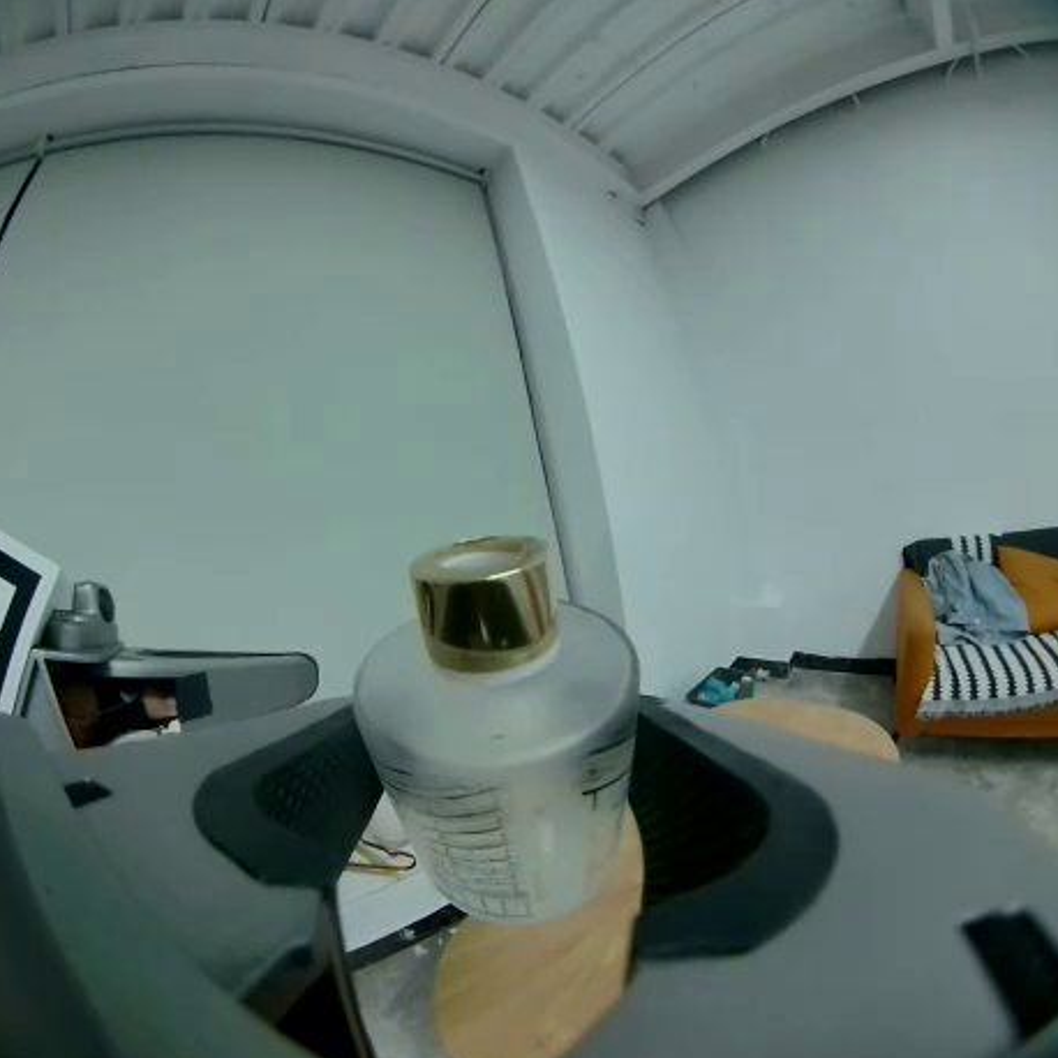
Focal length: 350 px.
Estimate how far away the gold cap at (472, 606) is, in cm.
8.1
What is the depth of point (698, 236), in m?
1.460
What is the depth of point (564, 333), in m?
1.066
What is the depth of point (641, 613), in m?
1.122
